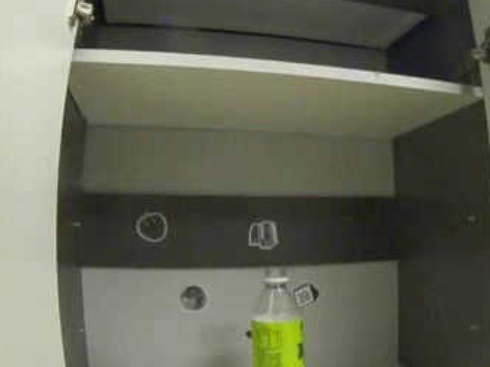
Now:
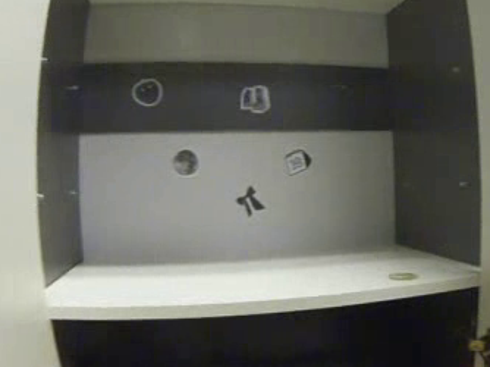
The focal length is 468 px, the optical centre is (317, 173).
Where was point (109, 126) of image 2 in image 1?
[113, 261]
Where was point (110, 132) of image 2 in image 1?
[115, 267]
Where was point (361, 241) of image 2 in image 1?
[367, 366]
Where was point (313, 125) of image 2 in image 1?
[321, 259]
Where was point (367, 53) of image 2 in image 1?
[374, 181]
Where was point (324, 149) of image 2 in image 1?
[332, 281]
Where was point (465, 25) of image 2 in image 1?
[486, 172]
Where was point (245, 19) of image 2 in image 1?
[252, 146]
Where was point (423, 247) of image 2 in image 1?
out of view
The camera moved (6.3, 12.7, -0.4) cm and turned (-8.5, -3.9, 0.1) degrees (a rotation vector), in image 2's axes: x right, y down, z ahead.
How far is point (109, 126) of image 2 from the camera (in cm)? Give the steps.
Match in image 1: (113, 261)
Lens distortion: too large to triangulate
Depth ~ 65.1 cm
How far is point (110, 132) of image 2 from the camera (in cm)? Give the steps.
Match in image 1: (115, 267)
Lens distortion: too large to triangulate
Depth ~ 65.2 cm
